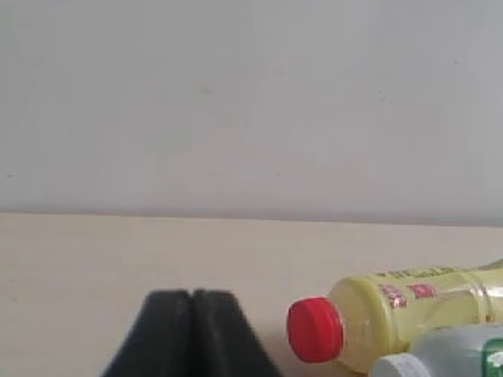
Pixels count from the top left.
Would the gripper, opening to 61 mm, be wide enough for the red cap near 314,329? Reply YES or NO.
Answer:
YES
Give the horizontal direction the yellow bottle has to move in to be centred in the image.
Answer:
Left
